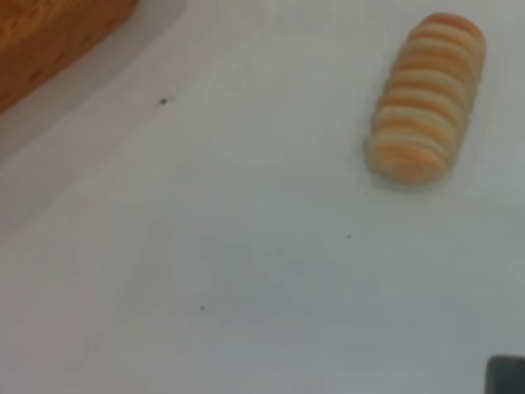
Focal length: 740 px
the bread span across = 6.1cm
